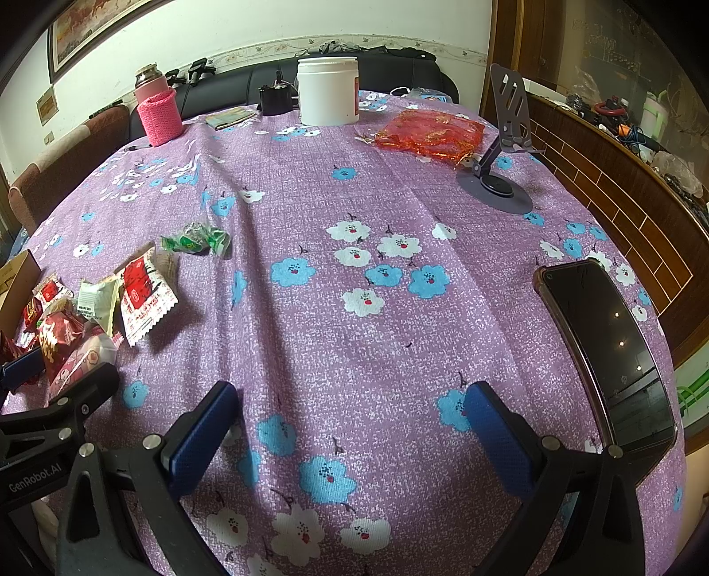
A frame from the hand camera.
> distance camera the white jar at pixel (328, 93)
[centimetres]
It's about 27.7 cm away.
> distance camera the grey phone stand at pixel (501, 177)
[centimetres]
It's about 23.5 cm away.
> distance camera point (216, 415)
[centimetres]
It's about 8.8 cm away.
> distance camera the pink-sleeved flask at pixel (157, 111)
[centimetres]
It's about 31.7 cm away.
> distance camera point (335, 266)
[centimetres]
It's about 15.8 cm away.
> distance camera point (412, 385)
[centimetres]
It's about 11.5 cm away.
